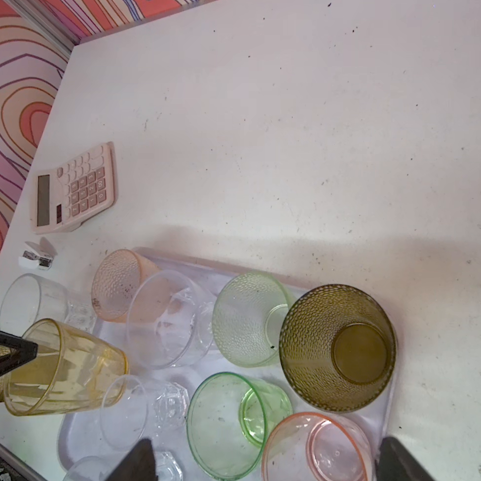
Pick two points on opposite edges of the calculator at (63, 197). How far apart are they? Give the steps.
Real size ~ 15.6 cm
Endpoints: (31, 213), (115, 174)
Size in the image = sqrt((115 - 31)**2 + (213 - 174)**2) = 93 px
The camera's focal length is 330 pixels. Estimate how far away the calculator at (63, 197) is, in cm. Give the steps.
Distance = focal length * real size / size in the image = 330 * 15.6 / 93 = 55.4 cm
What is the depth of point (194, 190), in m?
0.446
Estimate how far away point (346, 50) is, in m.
0.392
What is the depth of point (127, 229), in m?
0.489
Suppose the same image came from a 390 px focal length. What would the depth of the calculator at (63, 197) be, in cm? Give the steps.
Distance = focal length * real size / size in the image = 390 * 15.6 / 93 = 65.4 cm
